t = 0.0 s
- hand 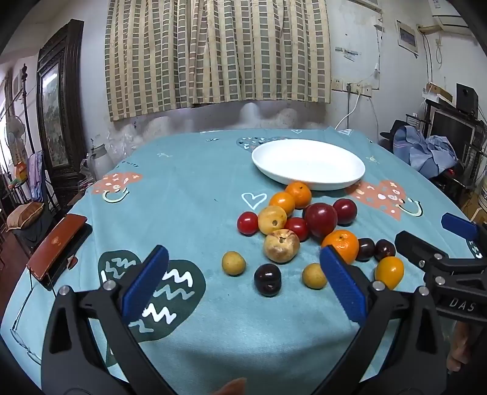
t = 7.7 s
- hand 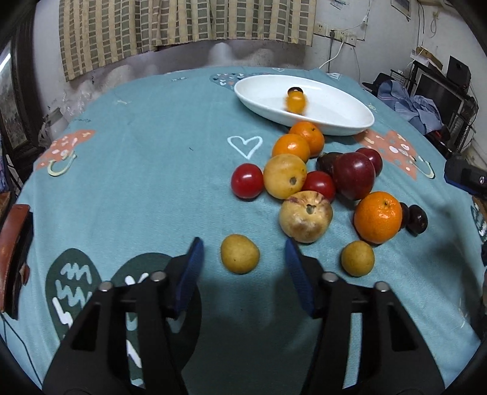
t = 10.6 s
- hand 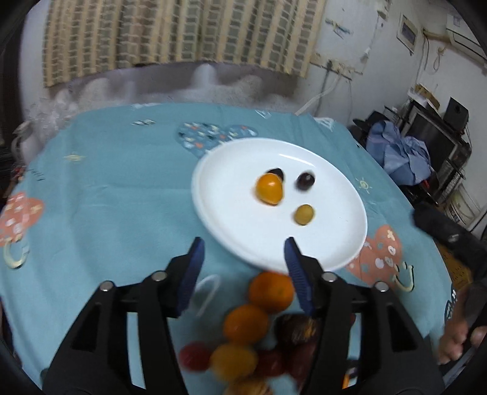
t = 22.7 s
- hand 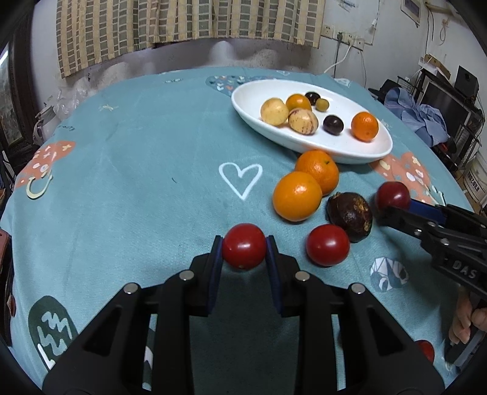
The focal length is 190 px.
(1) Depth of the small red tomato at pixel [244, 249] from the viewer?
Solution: About 10.5 cm
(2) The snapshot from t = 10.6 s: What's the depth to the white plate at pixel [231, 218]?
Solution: About 23.2 cm
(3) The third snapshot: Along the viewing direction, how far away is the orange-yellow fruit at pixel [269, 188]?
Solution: About 24.4 cm
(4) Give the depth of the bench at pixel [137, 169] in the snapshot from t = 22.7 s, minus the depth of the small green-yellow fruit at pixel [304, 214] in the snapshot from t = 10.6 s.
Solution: -5.7 cm
